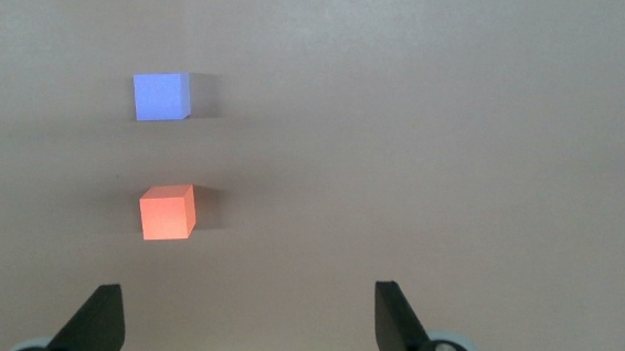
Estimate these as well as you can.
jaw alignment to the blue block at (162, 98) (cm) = left: 13.5, up: 6.0
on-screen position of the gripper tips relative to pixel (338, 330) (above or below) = above
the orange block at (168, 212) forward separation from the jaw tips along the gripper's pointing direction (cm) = 41.2
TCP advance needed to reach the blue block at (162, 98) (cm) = 40.2
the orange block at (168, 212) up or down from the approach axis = down
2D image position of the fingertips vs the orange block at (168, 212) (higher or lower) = lower
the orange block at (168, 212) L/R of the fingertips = left
